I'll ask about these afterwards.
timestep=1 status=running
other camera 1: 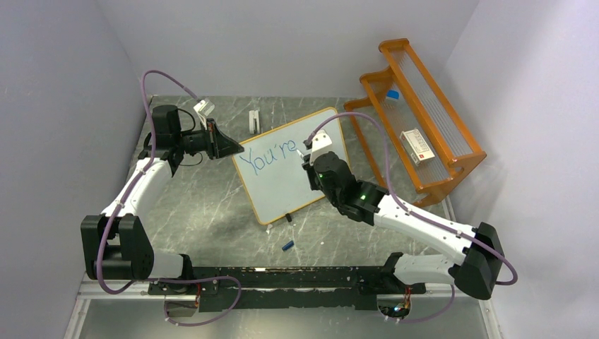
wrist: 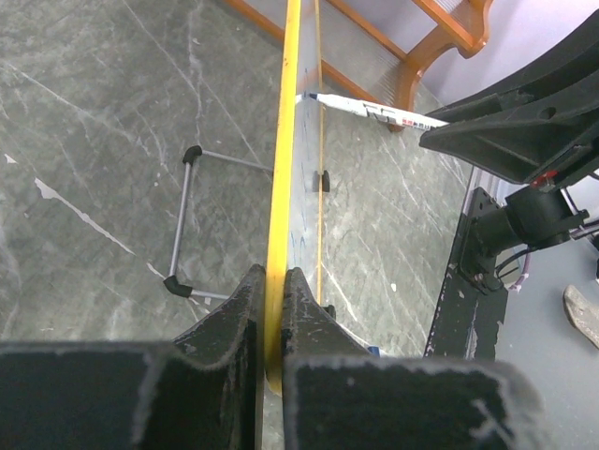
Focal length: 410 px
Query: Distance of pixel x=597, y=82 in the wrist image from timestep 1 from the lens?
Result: About 22.0 cm from the camera.
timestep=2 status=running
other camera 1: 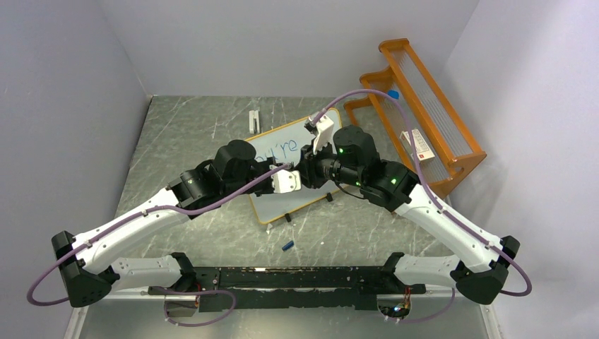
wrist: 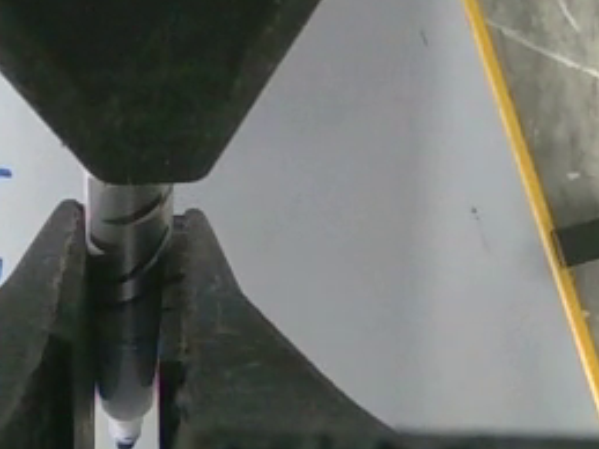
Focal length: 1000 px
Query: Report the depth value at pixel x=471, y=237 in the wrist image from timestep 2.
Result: Depth: 34.4 cm.
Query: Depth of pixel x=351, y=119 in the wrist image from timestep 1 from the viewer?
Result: I'd say 59.1 cm.
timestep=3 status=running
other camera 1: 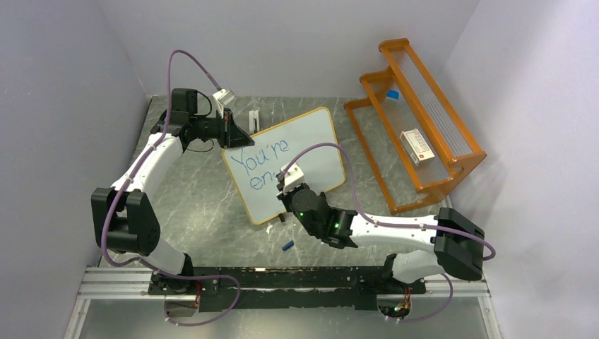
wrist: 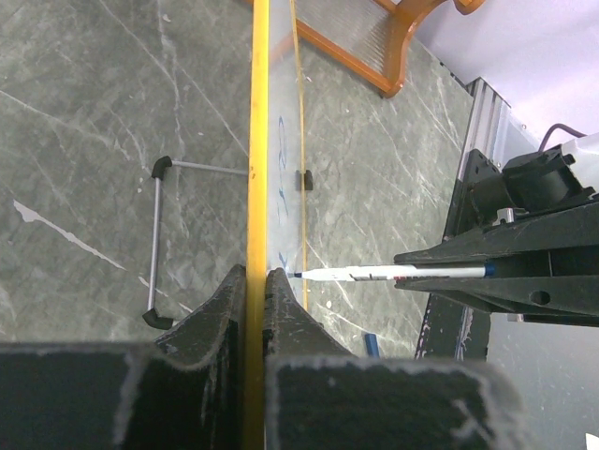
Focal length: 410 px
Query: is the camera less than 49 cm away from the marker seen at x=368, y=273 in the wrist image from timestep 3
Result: yes
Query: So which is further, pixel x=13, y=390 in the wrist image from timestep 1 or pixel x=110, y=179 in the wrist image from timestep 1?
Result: Pixel x=110, y=179 in the wrist image from timestep 1 is further away.
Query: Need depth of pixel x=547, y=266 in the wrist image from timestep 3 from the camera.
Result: Somewhere near 25.1 cm.
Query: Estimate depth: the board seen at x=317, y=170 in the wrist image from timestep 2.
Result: Estimated at 32.4 cm.
